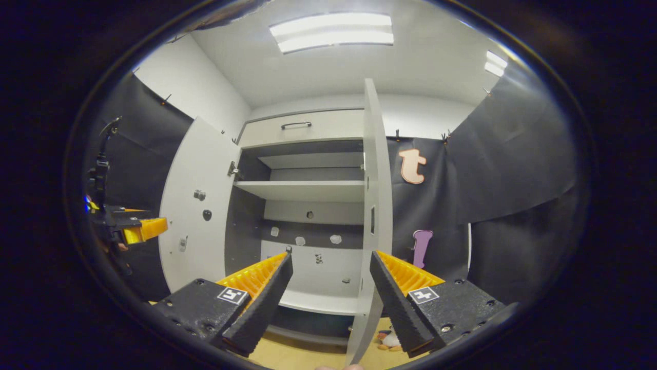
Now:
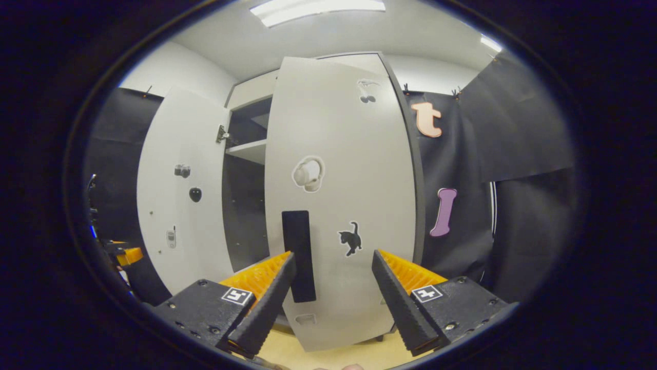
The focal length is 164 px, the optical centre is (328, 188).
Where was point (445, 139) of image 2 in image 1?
[427, 185]
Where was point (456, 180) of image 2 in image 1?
[433, 222]
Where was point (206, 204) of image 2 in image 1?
[214, 223]
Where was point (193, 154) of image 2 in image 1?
[209, 182]
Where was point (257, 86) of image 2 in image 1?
[265, 130]
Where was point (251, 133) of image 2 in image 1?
[256, 172]
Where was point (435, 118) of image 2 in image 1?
[420, 165]
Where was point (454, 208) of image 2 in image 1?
[429, 247]
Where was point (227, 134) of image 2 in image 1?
[236, 170]
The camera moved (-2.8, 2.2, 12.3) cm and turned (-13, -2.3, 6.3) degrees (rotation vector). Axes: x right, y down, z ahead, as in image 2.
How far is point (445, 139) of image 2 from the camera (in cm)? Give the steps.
Match in image 1: (427, 185)
Lens distortion: too large to triangulate
Depth ~ 75.1 cm
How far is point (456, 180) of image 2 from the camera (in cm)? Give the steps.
Match in image 1: (433, 222)
Lens distortion: too large to triangulate
Depth ~ 73.0 cm
